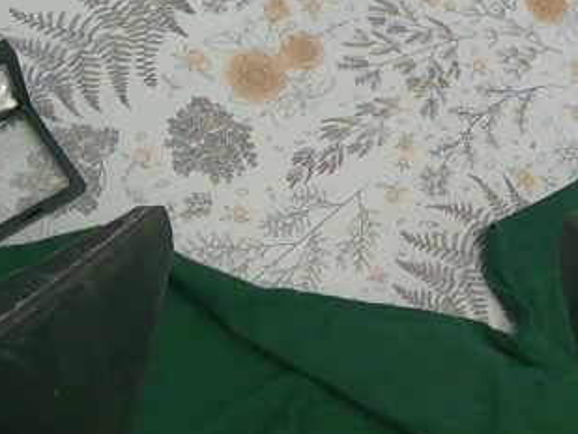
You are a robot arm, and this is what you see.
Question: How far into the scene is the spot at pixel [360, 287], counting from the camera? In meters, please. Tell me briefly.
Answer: Close to 0.489 meters.

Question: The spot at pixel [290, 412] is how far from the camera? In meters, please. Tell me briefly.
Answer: About 0.449 meters.

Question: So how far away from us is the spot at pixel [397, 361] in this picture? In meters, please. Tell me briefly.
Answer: Depth: 0.457 meters.

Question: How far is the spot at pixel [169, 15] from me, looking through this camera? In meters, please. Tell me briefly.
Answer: Its depth is about 0.513 meters.

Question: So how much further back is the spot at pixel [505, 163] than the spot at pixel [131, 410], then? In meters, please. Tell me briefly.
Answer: My estimate is 0.398 meters.

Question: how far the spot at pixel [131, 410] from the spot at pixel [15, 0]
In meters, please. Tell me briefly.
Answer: 0.427 meters or so.

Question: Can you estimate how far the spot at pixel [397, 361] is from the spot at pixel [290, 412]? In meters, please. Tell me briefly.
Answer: It comes to 0.070 meters.

